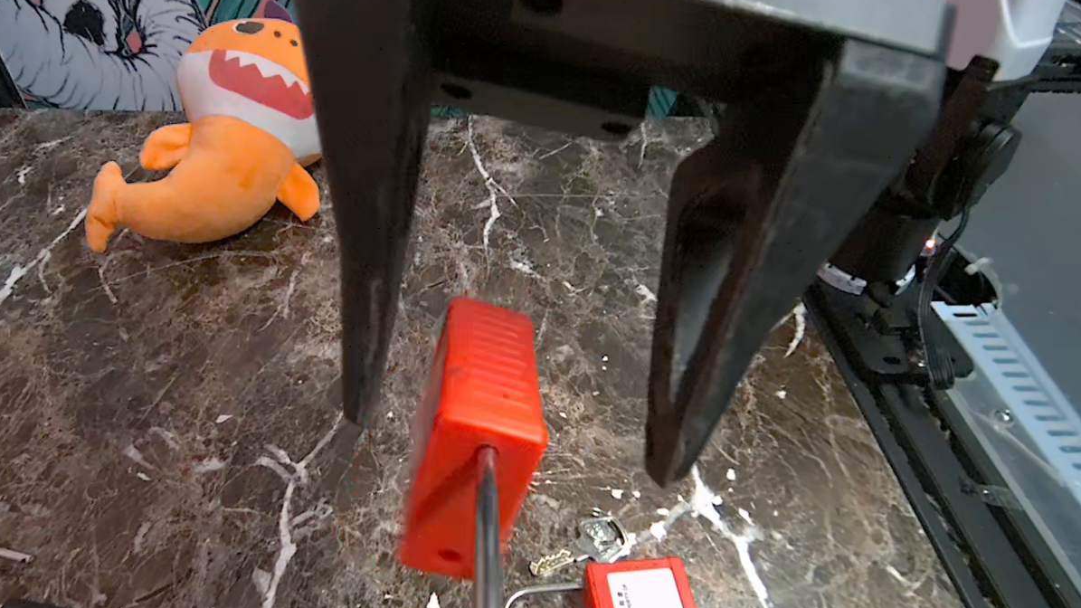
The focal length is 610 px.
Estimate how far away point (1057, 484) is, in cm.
33.4
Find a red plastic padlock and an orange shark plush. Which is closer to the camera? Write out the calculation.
Red plastic padlock: pixel (481, 395), depth ~ 11.2 cm
Orange shark plush: pixel (246, 143), depth ~ 44.2 cm
Depths: 11.2 < 44.2
Answer: red plastic padlock
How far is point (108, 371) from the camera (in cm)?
37.5
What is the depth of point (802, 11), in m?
0.09
